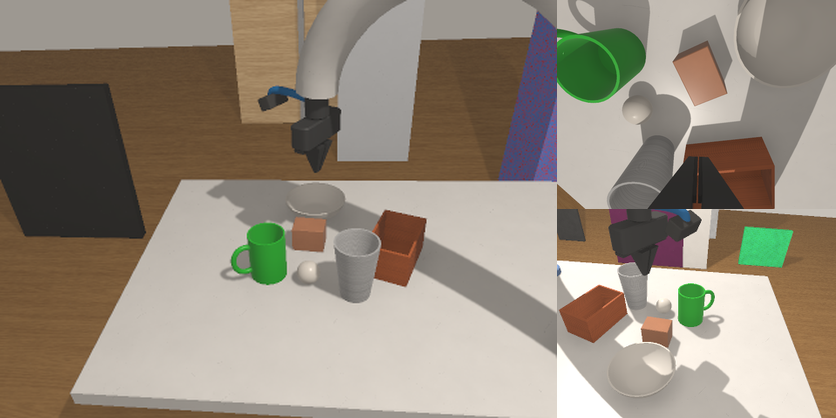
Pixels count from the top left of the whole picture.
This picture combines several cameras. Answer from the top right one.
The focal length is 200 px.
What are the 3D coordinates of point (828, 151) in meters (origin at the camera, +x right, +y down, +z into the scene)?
(0.218, 0.077, 0.328)

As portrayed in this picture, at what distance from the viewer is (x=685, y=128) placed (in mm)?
323

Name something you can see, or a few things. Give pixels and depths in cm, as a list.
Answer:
- cup (644, 172): 24.1 cm
- mug (595, 65): 26.4 cm
- bin (740, 159): 28.2 cm
- block (700, 73): 23.2 cm

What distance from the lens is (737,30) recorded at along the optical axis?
226mm

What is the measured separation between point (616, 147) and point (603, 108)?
0.076 meters

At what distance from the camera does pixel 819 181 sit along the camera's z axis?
1.165 ft

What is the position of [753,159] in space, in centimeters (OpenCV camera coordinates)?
(7.9, 7.7, 27.7)

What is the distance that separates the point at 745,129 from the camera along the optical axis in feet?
1.046

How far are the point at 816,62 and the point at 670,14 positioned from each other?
194 mm

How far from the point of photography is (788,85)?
24.4 cm

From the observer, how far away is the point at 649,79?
291 mm

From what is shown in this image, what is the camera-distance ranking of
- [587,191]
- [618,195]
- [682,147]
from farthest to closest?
[587,191] > [682,147] > [618,195]

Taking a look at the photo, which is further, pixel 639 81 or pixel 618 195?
pixel 639 81

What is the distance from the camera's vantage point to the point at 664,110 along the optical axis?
312 mm

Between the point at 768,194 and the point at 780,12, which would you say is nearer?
the point at 780,12

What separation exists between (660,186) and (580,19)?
9.39 inches

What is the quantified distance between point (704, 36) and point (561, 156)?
0.331 m

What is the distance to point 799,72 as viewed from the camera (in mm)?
253
